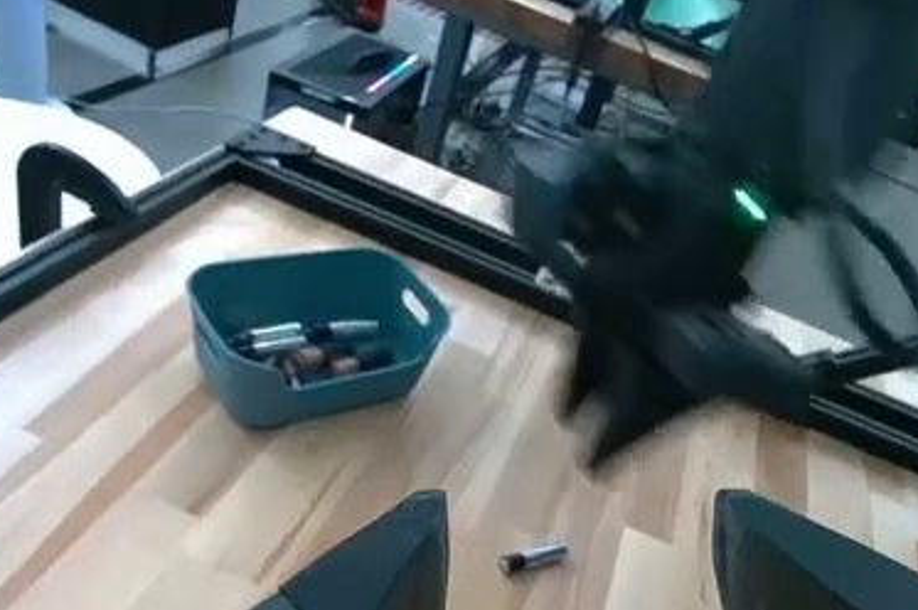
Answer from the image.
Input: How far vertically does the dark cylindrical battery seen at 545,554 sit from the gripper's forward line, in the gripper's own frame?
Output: Down 199 millimeters.
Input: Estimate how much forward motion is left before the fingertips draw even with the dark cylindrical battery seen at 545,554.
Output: 318 millimeters.
